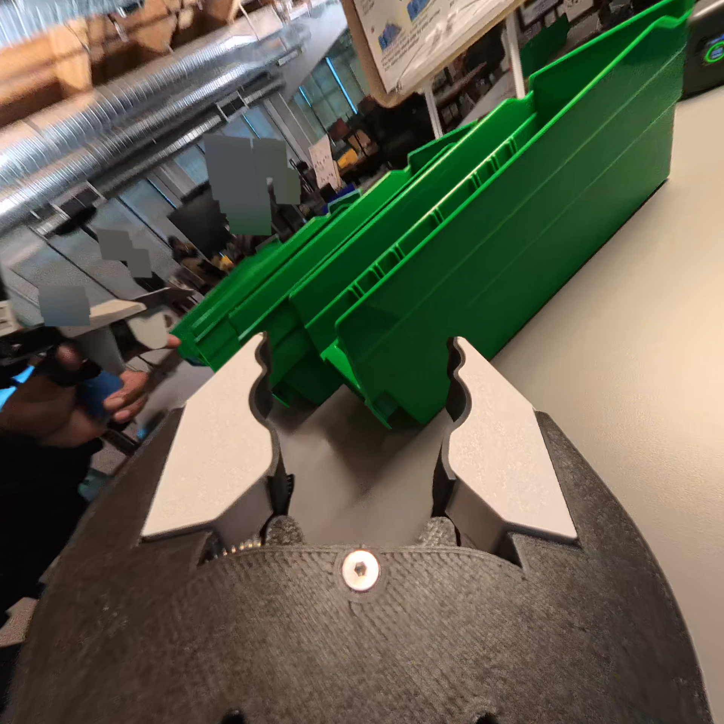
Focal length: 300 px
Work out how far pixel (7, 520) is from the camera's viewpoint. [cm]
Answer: 28.7 cm
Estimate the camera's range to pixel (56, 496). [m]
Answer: 0.320 m
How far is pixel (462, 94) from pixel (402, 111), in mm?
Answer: 952 mm
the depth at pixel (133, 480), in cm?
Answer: 6.7 cm
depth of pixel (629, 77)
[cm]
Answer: 16.8 cm
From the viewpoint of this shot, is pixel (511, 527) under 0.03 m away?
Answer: No
